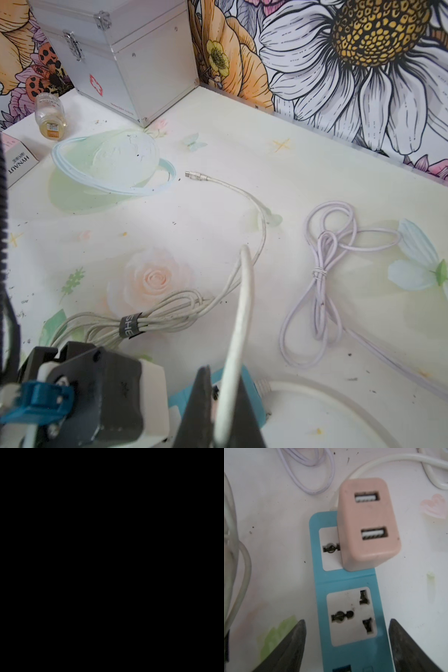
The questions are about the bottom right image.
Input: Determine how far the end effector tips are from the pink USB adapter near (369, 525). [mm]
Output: 73
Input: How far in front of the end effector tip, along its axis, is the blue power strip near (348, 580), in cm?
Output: 1.8
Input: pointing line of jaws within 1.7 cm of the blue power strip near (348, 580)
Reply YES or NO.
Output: NO
